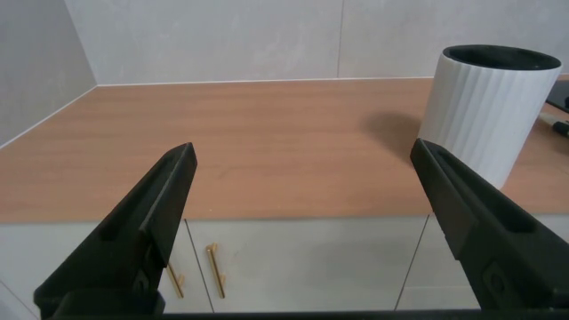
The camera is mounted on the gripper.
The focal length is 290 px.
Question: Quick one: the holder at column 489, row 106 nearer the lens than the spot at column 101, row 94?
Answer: yes

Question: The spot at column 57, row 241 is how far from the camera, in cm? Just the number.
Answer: 48.3

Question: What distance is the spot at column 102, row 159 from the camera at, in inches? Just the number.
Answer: 22.3

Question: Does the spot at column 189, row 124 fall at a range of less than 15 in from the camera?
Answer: no

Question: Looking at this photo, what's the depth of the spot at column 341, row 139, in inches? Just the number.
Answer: 24.3

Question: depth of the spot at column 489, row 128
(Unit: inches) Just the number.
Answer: 16.1

